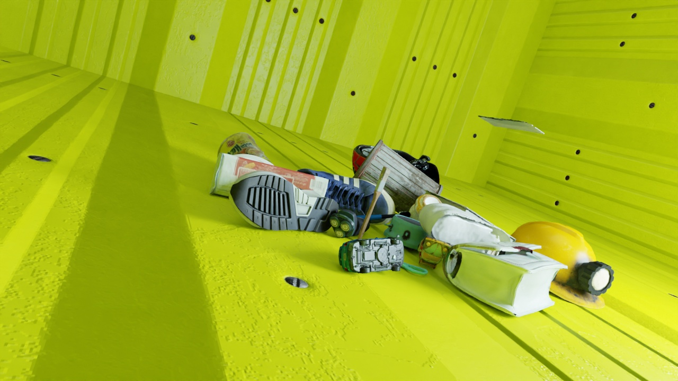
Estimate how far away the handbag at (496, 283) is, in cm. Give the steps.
Edges: (442, 263), (553, 300)
Real size parallel to the image plane ≈ 19.9 cm
Size in the image = √((553 − 442)² + (300 − 263)²) = 117 px
Focal length ≈ 490 px
Depth = focal length × real size ÷ size in the image = 490 × 19.9 ÷ 117 = 83.3 cm
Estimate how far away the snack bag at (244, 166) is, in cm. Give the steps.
Edges: (215, 174), (328, 182)
Real size parallel to the image plane ≈ 21.7 cm
Size in the image = √((328 − 215)² + (182 − 174)²) = 113 px
Depth = focal length × real size ÷ size in the image = 490 × 21.7 ÷ 113 = 94.1 cm
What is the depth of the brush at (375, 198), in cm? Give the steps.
Edges: (387, 167), (359, 239)
Real size parallel to the image plane ≈ 13.8 cm
Size in the image = √((387 − 359)² + (239 − 167)²) = 77 px
Depth = focal length × real size ÷ size in the image = 490 × 13.8 ÷ 77 = 87.8 cm
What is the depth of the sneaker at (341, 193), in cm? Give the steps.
Edges: (298, 170), (391, 197)
Real size parallel to the image plane ≈ 20.4 cm
Size in the image = √((391 − 298)² + (197 − 170)²) = 97 px
Depth = focal length × real size ÷ size in the image = 490 × 20.4 ÷ 97 = 103.1 cm
